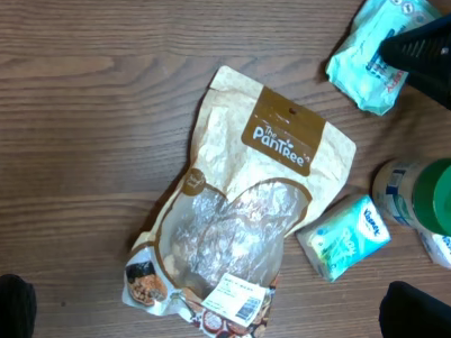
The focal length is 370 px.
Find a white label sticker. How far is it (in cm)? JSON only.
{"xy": [234, 300], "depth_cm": 30.6}
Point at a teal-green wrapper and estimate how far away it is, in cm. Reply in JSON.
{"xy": [397, 10], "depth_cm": 33.7}
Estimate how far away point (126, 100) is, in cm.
32.8
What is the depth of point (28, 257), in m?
0.319
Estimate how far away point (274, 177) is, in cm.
30.7
